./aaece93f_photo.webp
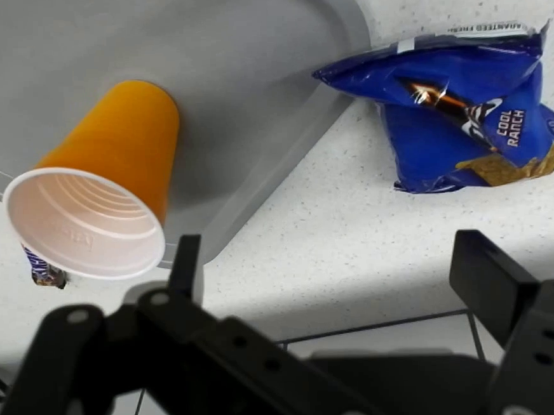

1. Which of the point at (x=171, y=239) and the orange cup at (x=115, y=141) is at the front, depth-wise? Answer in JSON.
{"estimate": "orange cup at (x=115, y=141)"}
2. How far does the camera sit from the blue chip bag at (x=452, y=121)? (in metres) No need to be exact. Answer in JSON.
{"estimate_m": 0.24}
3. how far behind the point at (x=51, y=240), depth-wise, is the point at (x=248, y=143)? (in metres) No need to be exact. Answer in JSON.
{"estimate_m": 0.07}
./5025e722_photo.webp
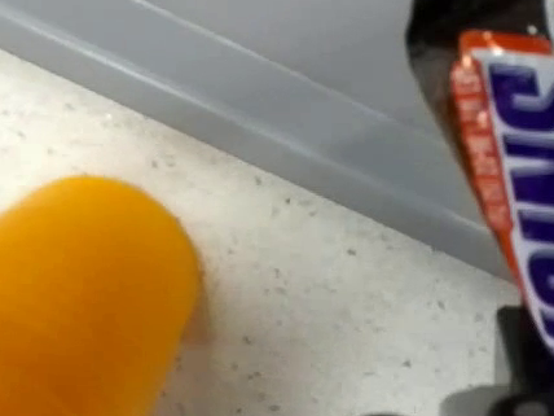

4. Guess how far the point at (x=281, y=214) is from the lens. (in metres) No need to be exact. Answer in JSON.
{"estimate_m": 0.26}
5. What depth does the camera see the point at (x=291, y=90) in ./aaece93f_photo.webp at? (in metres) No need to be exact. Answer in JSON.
{"estimate_m": 0.32}
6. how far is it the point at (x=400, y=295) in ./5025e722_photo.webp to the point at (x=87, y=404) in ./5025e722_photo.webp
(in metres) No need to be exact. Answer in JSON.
{"estimate_m": 0.10}
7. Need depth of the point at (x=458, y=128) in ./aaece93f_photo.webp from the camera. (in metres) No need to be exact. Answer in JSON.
{"estimate_m": 0.26}
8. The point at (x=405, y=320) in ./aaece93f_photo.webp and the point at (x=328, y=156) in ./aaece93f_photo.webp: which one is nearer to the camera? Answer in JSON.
{"estimate": "point at (x=328, y=156) in ./aaece93f_photo.webp"}
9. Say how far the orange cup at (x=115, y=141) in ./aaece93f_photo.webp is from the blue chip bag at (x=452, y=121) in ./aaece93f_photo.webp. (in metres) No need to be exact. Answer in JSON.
{"estimate_m": 0.18}
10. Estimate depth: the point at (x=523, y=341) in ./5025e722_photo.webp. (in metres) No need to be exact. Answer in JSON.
{"estimate_m": 0.14}
